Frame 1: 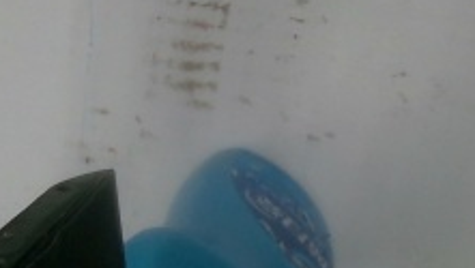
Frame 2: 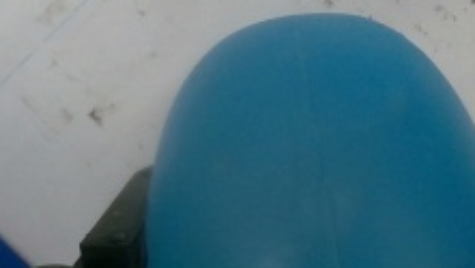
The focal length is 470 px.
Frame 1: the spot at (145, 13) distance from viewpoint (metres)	0.27
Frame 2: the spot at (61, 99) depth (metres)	0.22
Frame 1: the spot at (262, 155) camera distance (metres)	0.28
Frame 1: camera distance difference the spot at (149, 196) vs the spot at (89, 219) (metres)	0.20
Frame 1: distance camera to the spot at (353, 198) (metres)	0.27
